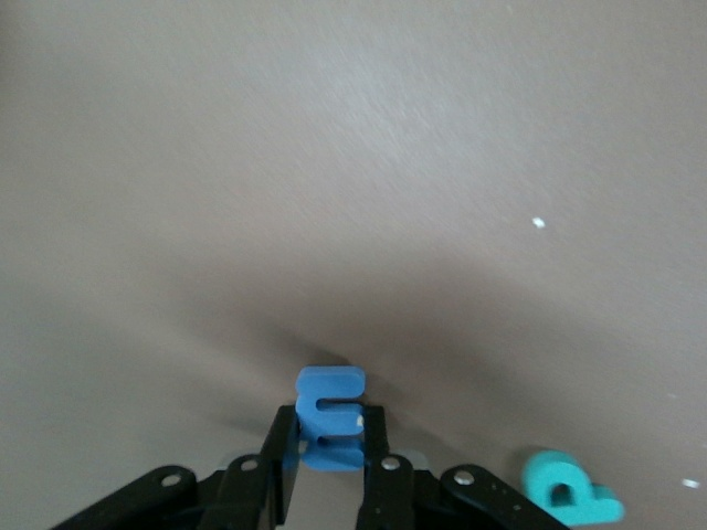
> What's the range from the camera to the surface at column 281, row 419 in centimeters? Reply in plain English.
Depth: 15 centimeters.
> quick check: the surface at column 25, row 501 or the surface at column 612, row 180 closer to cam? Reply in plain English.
That would be the surface at column 612, row 180.
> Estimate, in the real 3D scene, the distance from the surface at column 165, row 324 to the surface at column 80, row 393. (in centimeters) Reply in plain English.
The distance is about 5 centimeters.
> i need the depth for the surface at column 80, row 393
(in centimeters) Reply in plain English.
17 centimeters.
